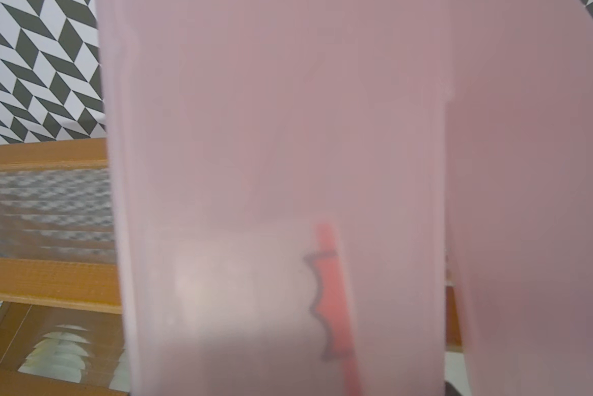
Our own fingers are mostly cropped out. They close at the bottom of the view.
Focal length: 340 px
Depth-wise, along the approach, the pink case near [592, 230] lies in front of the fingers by 1.4 in.
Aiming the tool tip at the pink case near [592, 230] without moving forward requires 4.2 in right and 1.1 in up.
